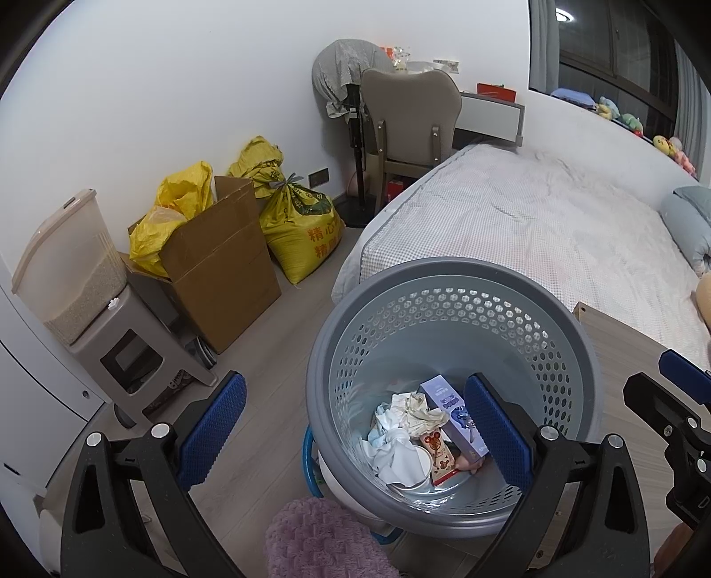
### How far into the scene is the point at (581,260), counting from the camera (cm)? Roughly is fine.
The point at (581,260) sits about 47 centimetres away.

### So how far away from us is the point at (421,78) in this picture (cm)? Roughly is fine.
Its depth is about 79 centimetres.

### Depth check: which is nearer the camera, the point at (581,303) or the point at (548,218)?
Going with the point at (581,303).

